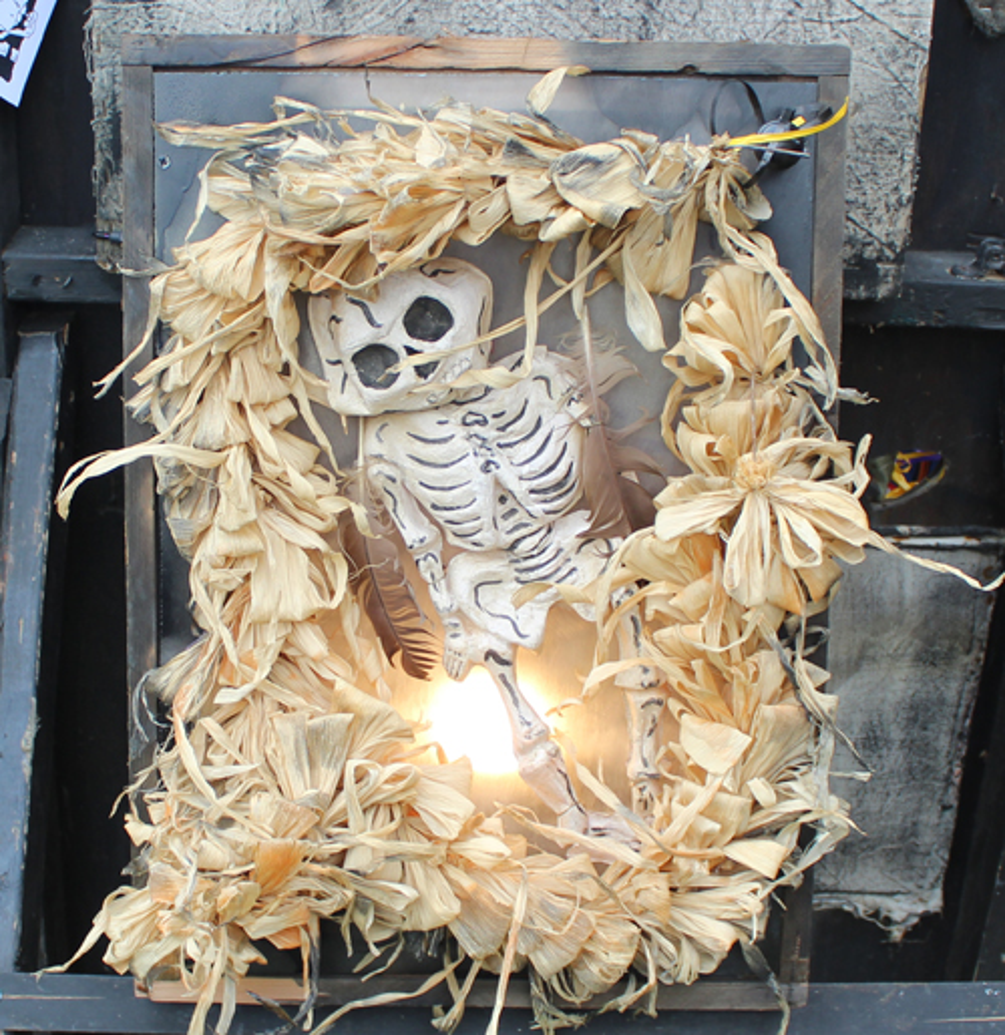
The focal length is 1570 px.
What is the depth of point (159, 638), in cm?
106.6
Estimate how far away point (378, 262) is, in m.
0.971
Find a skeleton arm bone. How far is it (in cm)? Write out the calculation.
Location: (425, 561)
Edges: (386, 463), (467, 670)
Apparent size = √((467 - 386)² + (670 - 463)²) = 222 px
Physical size ≈ 14.7 cm
Distance from the camera = focal length × physical size / apparent size = 1570 × 14.7 / 222 = 104.0 cm
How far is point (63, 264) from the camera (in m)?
1.184
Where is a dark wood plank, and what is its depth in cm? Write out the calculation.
Location: (473, 55)
Edges: (123, 49), (847, 61)
Apparent size = √((847 - 123)² + (61 - 49)²) = 724 px
Physical size ≈ 46.5 cm
Distance from the camera = focal length × physical size / apparent size = 1570 × 46.5 / 724 = 100.8 cm
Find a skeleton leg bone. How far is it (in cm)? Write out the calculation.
Location: (547, 758)
Edges: (485, 654), (601, 857)
Apparent size = √((601 - 485)² + (857 - 654)²) = 234 px
Physical size ≈ 15.9 cm
Distance from the camera = focal length × physical size / apparent size = 1570 × 15.9 / 234 = 106.7 cm
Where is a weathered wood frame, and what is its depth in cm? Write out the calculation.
Location: (453, 61)
Edges: (413, 37), (525, 1001)
Apparent size = √((525 - 413)² + (1001 - 37)²) = 970 px
Physical size ≈ 62.7 cm
Distance from the camera = focal length × physical size / apparent size = 1570 × 62.7 / 970 = 101.5 cm
